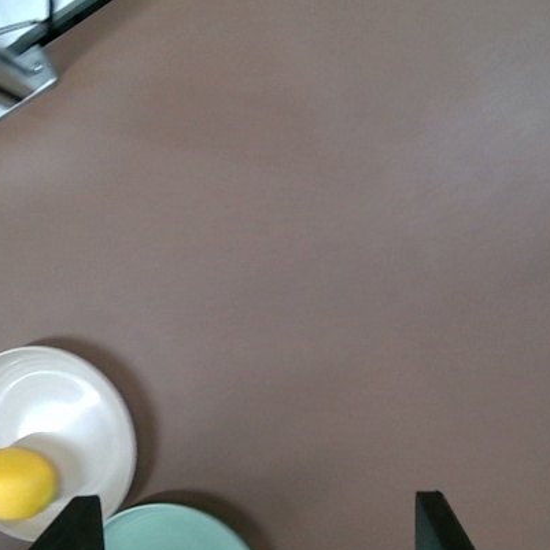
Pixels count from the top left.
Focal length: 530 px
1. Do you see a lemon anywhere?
Yes.
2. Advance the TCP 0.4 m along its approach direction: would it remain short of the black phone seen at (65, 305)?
Black phone not found.
